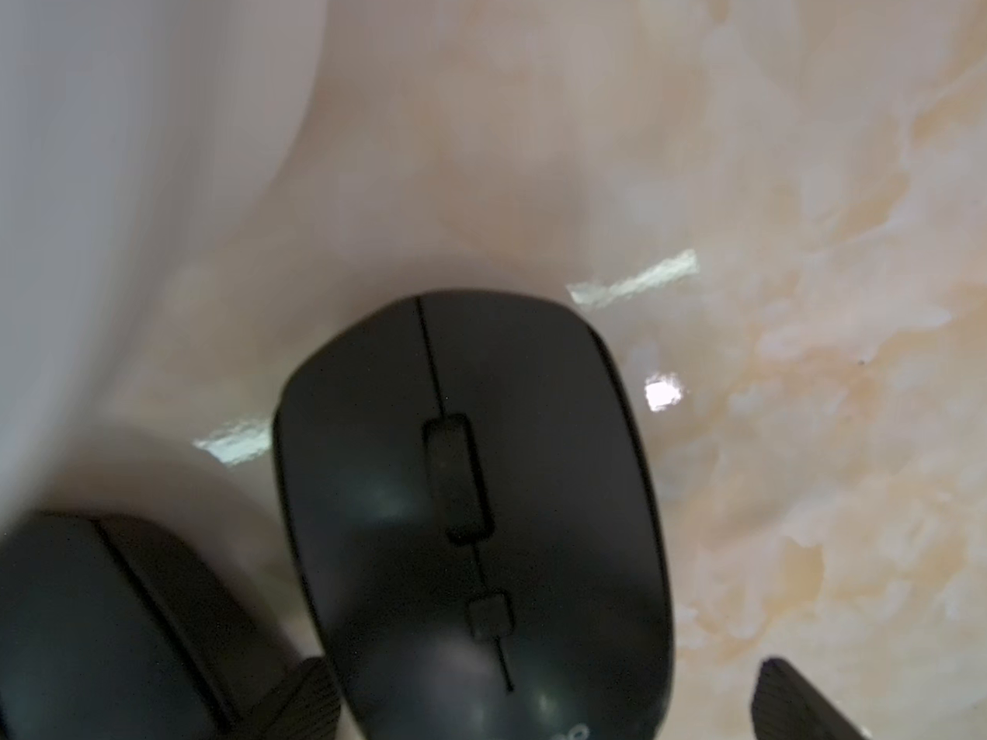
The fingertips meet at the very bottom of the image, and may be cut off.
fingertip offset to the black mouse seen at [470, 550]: left by 0.012 meters, up by 0.035 meters and back by 0.003 meters
